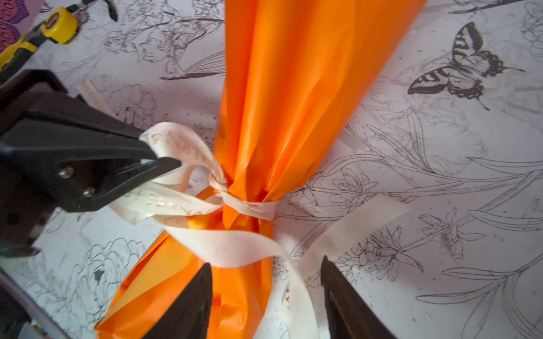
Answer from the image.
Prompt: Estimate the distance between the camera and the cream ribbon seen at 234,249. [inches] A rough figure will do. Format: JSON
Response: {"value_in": 5}

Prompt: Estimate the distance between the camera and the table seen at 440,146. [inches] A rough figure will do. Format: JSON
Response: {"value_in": 7}

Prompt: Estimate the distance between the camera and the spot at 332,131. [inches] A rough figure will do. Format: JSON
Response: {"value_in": 6}

